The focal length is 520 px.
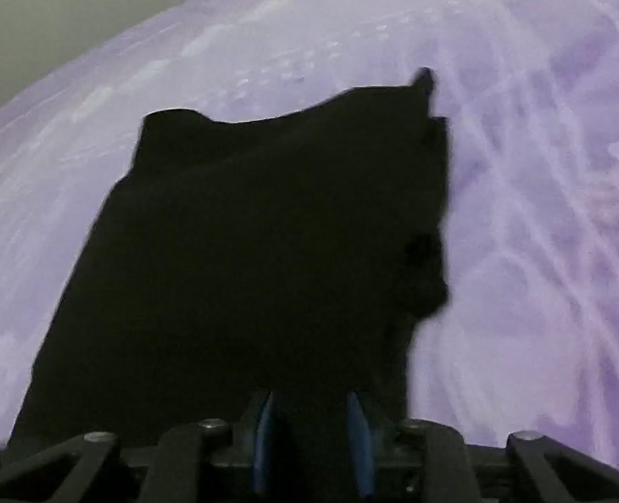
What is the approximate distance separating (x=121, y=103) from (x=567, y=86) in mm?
505

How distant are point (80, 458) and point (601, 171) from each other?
0.687ft

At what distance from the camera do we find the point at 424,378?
6.23 inches

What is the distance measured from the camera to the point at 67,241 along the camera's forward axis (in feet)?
1.182

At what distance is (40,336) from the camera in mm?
281

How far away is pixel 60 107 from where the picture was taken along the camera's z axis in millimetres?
755

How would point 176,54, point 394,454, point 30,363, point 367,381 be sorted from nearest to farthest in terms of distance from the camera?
point 394,454 < point 367,381 < point 30,363 < point 176,54

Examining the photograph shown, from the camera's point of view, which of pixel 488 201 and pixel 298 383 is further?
pixel 488 201

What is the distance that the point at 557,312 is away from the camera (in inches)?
6.08

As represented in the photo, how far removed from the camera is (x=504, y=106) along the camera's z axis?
0.256 meters

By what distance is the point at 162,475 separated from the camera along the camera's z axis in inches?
2.95

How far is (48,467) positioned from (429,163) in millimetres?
199

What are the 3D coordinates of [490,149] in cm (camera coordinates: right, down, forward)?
(8.7, -5.1, 23.7)

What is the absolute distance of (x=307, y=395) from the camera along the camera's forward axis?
158 mm

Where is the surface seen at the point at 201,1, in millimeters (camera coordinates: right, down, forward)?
(-188, -443, 820)

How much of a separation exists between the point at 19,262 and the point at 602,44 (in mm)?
450

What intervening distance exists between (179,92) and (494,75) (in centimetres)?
33.0

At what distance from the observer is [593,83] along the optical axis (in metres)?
0.236

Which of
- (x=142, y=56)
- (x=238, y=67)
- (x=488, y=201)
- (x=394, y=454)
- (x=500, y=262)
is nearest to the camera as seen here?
(x=394, y=454)

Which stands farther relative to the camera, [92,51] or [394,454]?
[92,51]

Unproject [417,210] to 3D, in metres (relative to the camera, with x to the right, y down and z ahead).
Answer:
(0.045, -0.017, 0.209)

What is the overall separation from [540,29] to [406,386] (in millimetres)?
267
